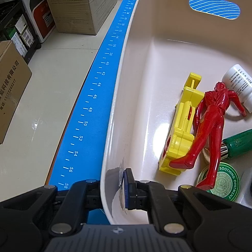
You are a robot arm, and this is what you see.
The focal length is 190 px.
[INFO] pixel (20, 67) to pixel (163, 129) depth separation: 51.3cm
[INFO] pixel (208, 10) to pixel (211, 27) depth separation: 8.3cm
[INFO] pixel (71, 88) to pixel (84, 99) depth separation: 55.2cm
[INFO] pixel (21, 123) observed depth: 73.0cm
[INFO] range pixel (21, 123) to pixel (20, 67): 25.4cm
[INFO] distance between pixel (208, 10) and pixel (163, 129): 30.4cm
